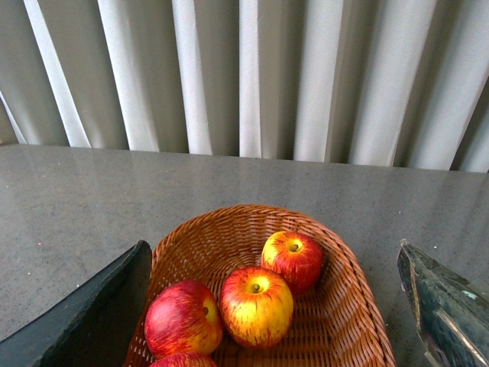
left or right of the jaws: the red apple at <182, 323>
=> left
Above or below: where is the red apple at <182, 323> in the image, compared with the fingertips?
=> below
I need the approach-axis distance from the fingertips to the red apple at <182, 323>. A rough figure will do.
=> approximately 8cm
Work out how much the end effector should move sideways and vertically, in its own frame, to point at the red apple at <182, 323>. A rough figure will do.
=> left 6cm, then down 15cm
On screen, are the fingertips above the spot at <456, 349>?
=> yes
